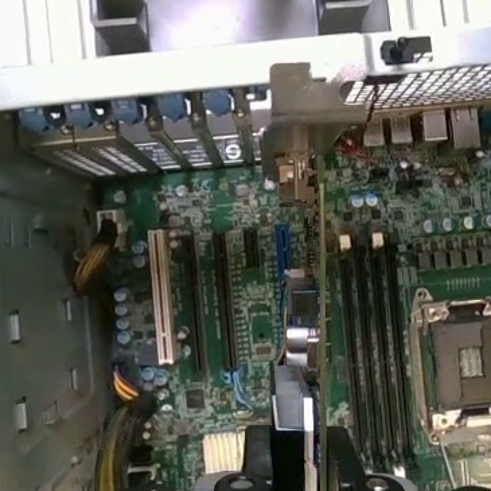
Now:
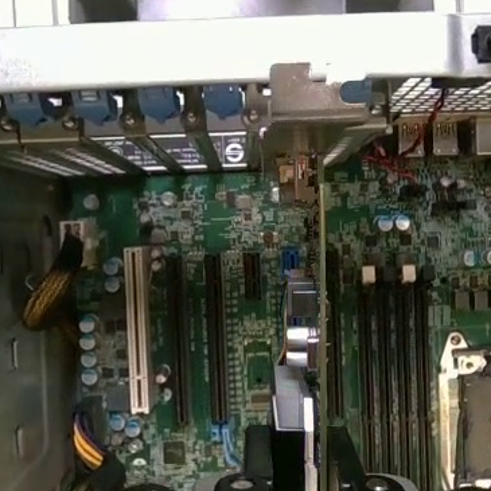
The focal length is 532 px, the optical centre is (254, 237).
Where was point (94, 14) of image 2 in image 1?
[116, 48]
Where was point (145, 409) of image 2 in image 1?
[170, 360]
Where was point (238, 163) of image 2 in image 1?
[236, 159]
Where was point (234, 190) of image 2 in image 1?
[234, 181]
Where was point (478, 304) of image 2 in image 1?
[438, 264]
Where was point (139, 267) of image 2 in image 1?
[160, 245]
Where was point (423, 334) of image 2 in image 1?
[394, 291]
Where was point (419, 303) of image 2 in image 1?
[389, 265]
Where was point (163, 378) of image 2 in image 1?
[183, 335]
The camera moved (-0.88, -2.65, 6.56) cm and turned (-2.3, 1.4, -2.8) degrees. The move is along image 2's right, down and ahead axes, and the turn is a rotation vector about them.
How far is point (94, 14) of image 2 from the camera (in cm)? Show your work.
Match in image 1: (116, 48)
Lens distortion: small
With the camera's turn undone = (116, 48) rotated by (2.3, -1.4, 2.8) degrees = (110, 15)
Disparity in x = 110 − 94 = 16 px
Pixels from centre = 110 − 254 = -144 px
Depth = (focal length × move right − pixels from centre × move ahead) ÷ disparity = (532 × (-0.88) − (-144) × 6.56) ÷ 16 = (-468.16 − (-944.64)) ÷ 16 = 476.48 ÷ 16 = 29.8 cm
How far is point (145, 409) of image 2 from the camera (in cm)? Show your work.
Match in image 1: (170, 360)
Lens distortion: small
With the camera's turn undone = (170, 360) rotated by (2.3, -1.4, 2.8) degrees = (152, 334)
Disparity in y = 334 − 409 = -75 px
Pixels from centre = 334 − 237 = 97 px
Depth = (focal length × move down − pixels from centre × move ahead) ÷ disparity = (532 × (-2.65) − 97 × 6.56) ÷ (-75) = (-1409.8 − 636.32) ÷ (-75) = -2046.12 ÷ (-75) = 27.3 cm
